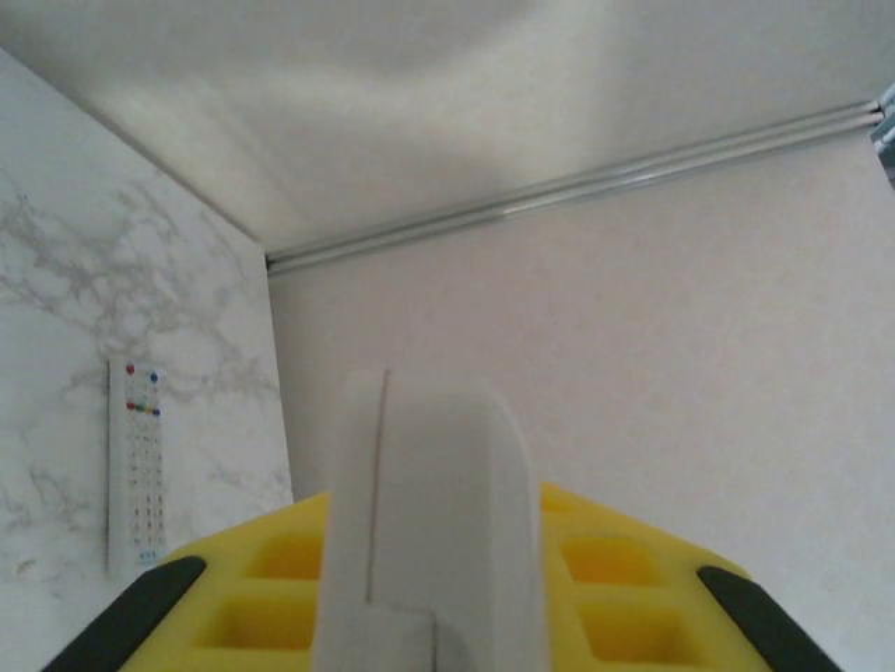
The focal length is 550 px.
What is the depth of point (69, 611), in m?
0.38
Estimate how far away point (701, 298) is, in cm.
80.1
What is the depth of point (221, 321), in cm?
67.6
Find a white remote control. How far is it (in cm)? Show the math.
Location: (134, 413)
Endpoints: (109, 467), (161, 467)
Size in the image = 161 - 109 = 52 px
Actual size ≈ 4.0 cm
Depth = focal length * actual size / size in the image = 550 * 4.0 / 52 = 42.3 cm
